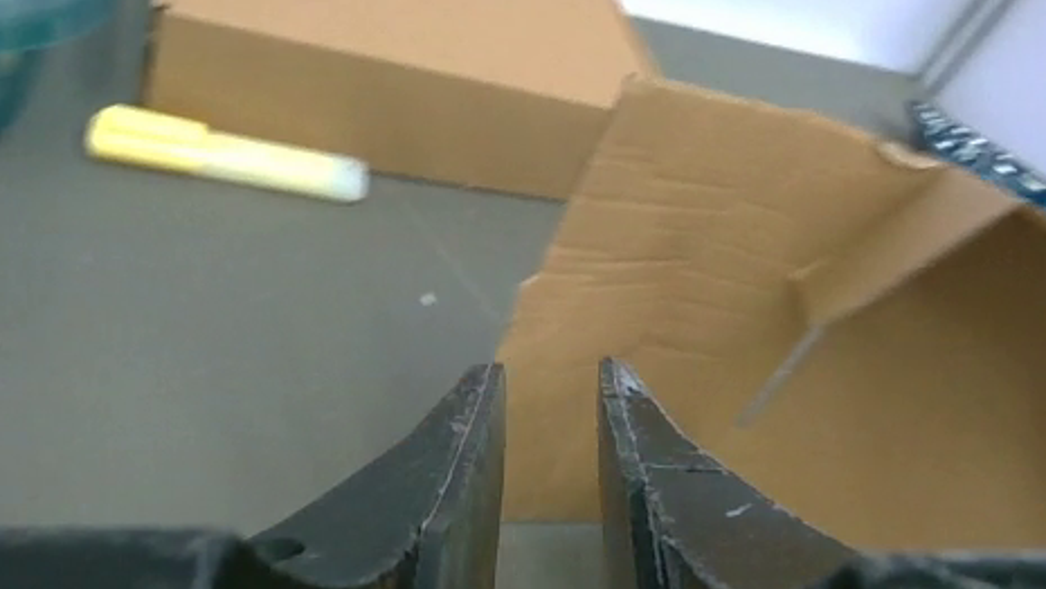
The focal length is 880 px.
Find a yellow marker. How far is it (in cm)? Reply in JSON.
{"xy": [122, 133], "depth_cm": 37.0}
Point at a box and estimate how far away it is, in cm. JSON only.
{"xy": [343, 16], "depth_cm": 41.0}
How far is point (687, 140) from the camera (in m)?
0.223
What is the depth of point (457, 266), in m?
0.415
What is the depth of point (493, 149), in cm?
44.7
